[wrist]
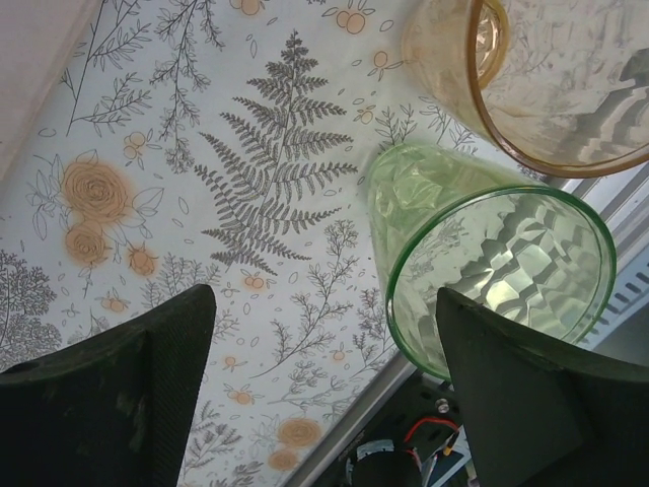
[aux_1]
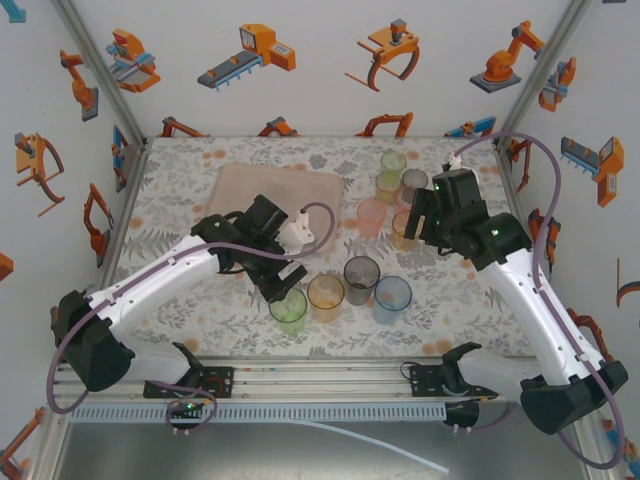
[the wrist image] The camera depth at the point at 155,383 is 4 inches.
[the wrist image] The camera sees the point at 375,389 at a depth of 14 inches.
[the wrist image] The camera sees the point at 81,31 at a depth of 9 inches.
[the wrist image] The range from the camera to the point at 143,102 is 9 inches.
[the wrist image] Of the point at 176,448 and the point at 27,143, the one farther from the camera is the point at 27,143.
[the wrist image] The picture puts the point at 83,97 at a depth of 9 inches.
